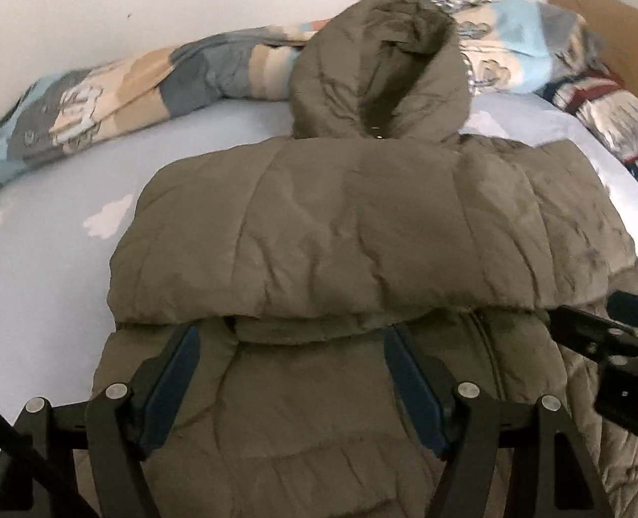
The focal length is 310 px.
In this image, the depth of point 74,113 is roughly 0.446 meters.
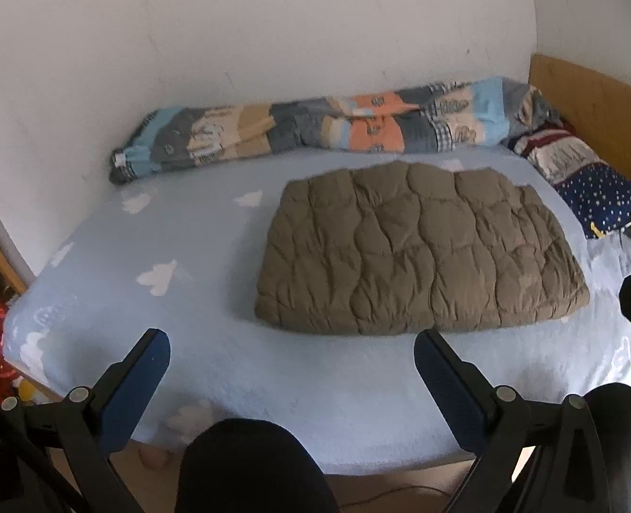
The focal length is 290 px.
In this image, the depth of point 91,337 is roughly 0.404 meters.
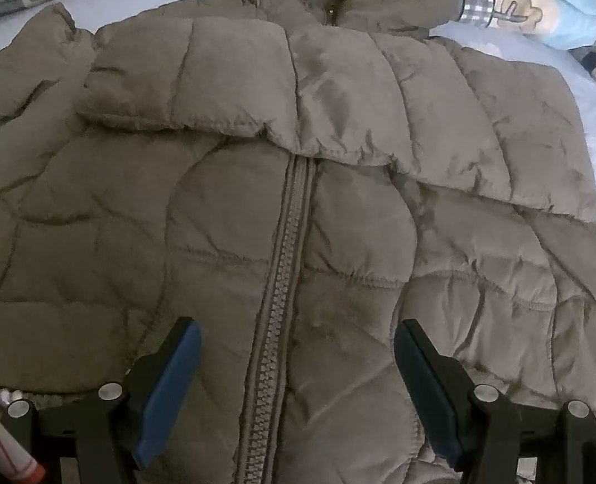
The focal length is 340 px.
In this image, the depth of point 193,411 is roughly 0.121 meters.
